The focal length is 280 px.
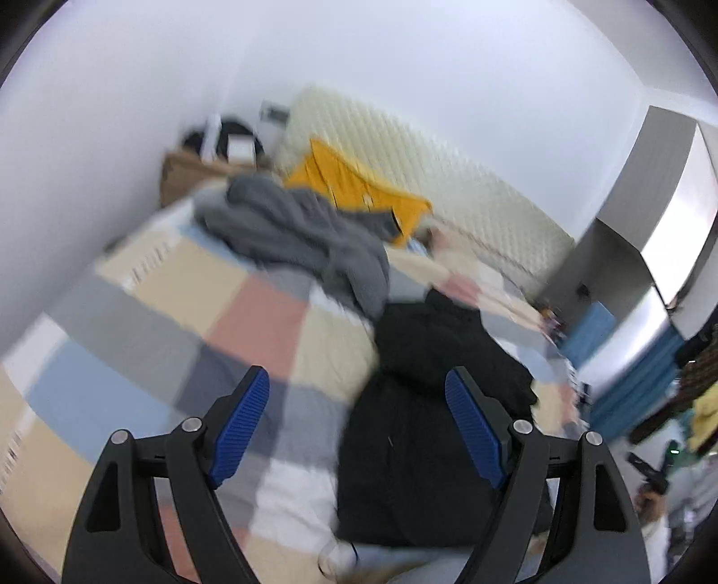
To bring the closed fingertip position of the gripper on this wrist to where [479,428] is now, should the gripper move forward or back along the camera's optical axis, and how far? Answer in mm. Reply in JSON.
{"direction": "back", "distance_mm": 53}

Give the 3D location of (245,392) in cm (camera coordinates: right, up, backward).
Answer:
(-4.0, -3.5, -9.1)

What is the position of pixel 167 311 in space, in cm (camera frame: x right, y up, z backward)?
(-37.7, -3.2, -46.1)

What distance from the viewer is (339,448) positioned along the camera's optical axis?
1.352 ft

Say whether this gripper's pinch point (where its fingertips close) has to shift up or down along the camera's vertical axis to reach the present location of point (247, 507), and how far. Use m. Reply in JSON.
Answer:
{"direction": "down", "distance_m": 0.259}

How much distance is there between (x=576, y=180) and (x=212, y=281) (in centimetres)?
188.1

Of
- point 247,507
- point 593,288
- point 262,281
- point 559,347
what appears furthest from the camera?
point 593,288

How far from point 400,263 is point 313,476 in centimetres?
76.0

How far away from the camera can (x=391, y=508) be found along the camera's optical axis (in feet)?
1.029

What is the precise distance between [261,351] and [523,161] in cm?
153.6

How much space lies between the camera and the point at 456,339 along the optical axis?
60.7 cm

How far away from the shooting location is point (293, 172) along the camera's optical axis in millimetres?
1136

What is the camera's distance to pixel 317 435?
420 mm

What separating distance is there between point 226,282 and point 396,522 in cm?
58.9

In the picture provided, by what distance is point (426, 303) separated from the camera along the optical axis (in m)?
0.768

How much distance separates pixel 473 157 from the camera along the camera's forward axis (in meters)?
1.213

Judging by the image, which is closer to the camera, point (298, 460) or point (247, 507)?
point (247, 507)

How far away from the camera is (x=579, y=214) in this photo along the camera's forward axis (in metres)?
1.269

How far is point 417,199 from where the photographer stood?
1.200 meters

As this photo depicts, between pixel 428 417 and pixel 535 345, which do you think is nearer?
pixel 428 417

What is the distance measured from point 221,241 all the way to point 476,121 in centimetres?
129.8

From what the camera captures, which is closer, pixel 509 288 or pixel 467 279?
pixel 467 279

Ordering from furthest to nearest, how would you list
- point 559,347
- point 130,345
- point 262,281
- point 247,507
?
1. point 559,347
2. point 262,281
3. point 130,345
4. point 247,507

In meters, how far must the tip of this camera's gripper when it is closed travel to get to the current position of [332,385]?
0.415

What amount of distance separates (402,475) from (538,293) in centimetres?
164.3

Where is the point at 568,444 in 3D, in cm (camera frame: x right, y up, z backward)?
(7.0, -4.9, -6.1)

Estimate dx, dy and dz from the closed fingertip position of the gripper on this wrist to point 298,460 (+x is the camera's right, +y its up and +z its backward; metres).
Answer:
(-0.089, -0.223, -0.243)
